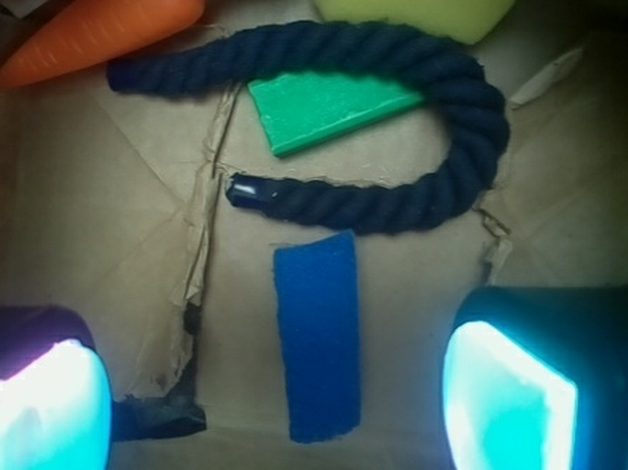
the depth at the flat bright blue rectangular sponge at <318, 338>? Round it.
0.16m
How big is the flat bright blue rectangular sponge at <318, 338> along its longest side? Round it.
0.07m
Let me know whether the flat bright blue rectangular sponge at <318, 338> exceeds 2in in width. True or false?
false
